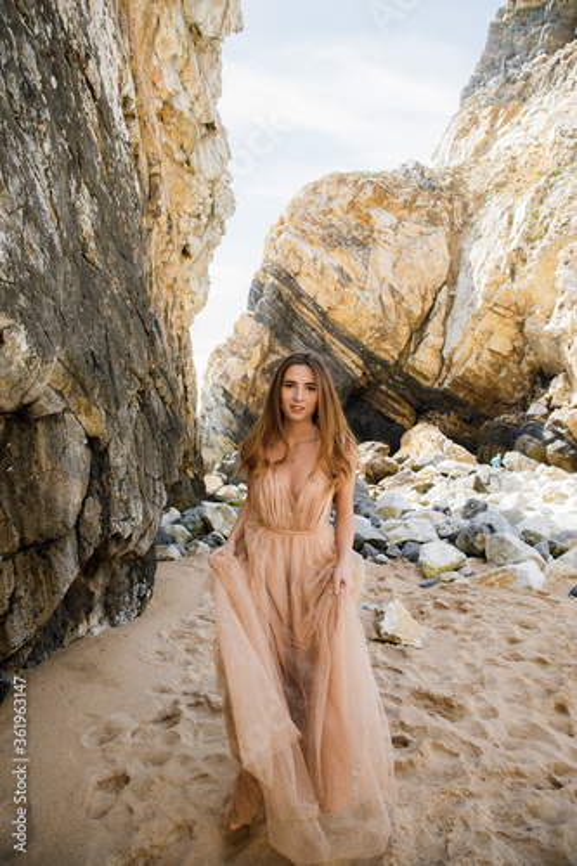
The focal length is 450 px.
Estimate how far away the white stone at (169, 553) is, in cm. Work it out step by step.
Edges: (156, 555), (182, 553)
Actual span: about 35.4 cm
Apparent span = sqrt((182 - 156)^2 + (555 - 553)^2) = 26 px
Depth = focal length * actual span / apparent span = 450 * 35.4 / 26 = 612.7 cm
